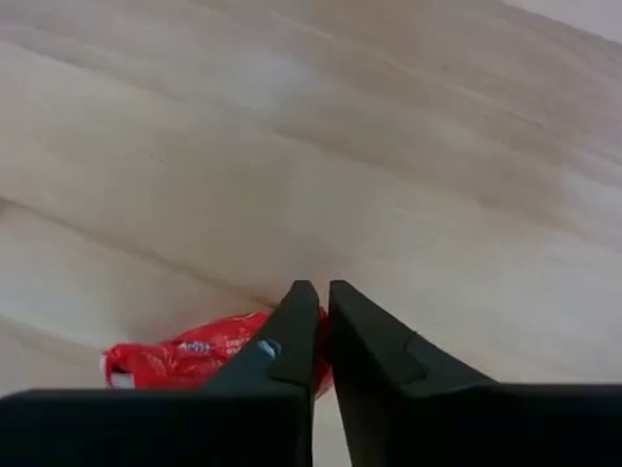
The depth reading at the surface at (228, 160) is 11.4 centimetres.
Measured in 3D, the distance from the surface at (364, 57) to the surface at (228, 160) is 4.4 centimetres.
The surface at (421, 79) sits 10.2 centimetres from the camera.
